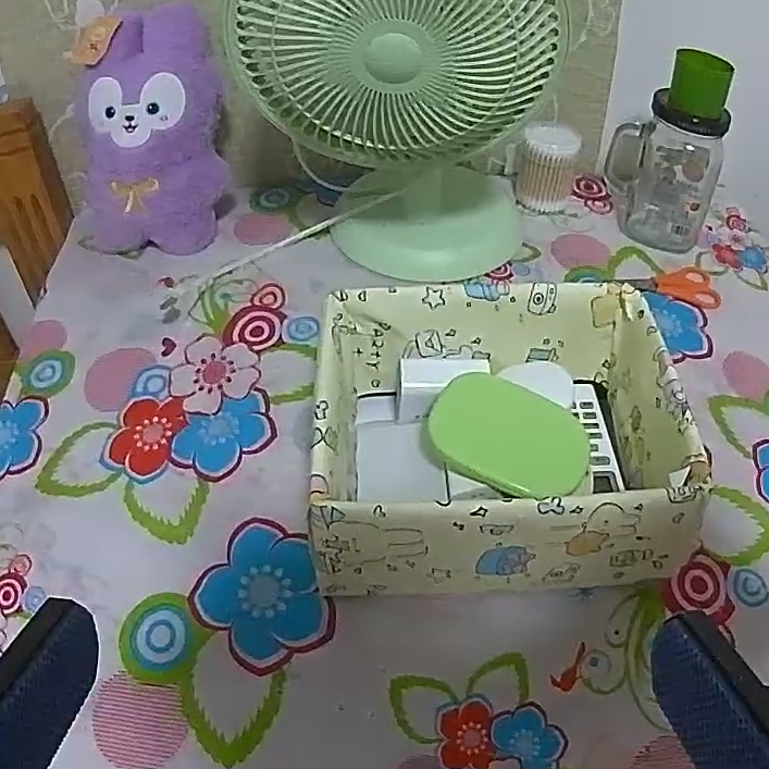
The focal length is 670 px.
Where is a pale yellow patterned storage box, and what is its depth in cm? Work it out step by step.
Location: (595, 329)
Edge pixels: (501, 285), (514, 589)
Span in pixels = sqrt((514 - 501)**2 + (589 - 285)**2) = 304 px
True span ~ 17.5 cm
Depth = focal length * true span / span in pixels = 670 * 17.5 / 304 = 38.6 cm
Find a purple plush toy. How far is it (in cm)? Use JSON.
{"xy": [148, 98], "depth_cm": 48.9}
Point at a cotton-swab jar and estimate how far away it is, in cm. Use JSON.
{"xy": [547, 157], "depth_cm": 56.1}
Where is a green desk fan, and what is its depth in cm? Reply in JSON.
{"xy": [396, 14], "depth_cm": 33.4}
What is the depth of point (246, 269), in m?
0.560
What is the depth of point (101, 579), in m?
0.375
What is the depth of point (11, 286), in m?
0.694
